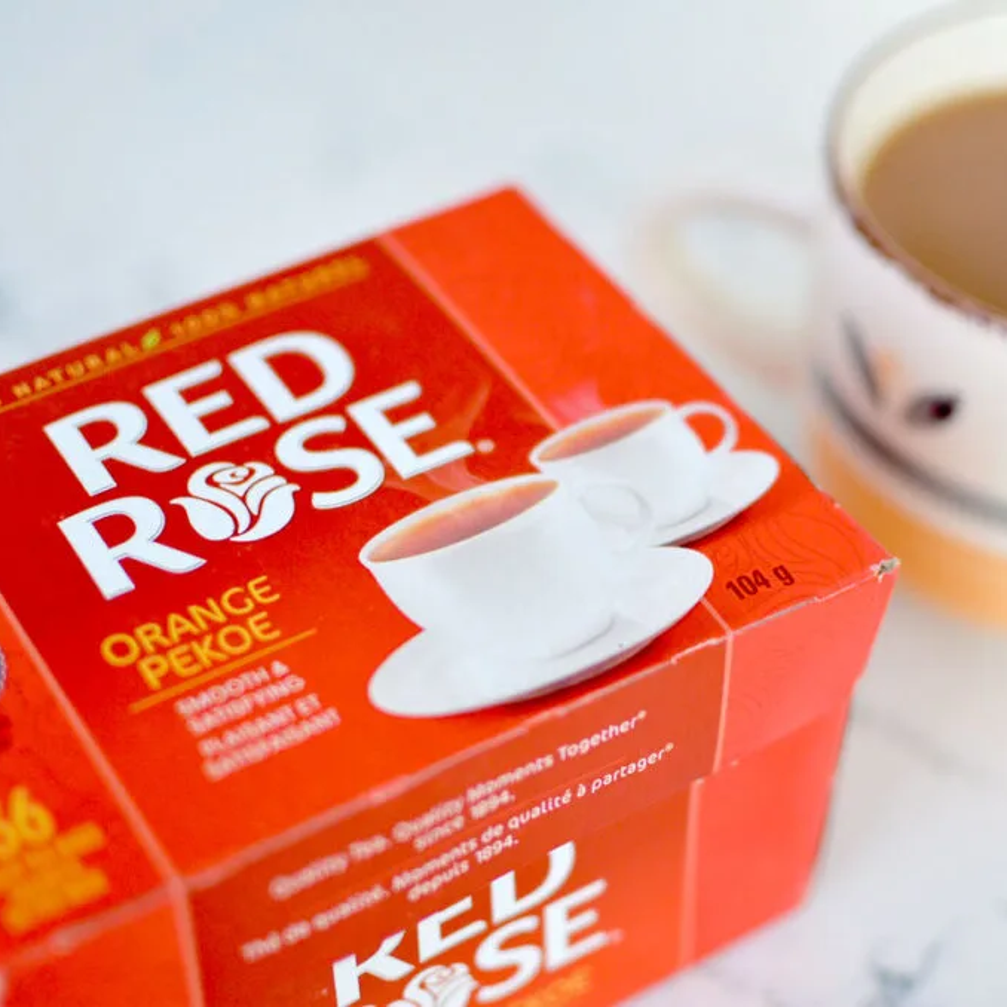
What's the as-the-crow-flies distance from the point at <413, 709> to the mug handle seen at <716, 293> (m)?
roughly 0.148 meters
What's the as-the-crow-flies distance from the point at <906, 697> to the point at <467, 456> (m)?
roughly 0.105 meters
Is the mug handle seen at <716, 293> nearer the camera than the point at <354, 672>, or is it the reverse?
the point at <354, 672>
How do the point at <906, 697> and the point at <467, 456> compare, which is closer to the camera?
the point at <467, 456>
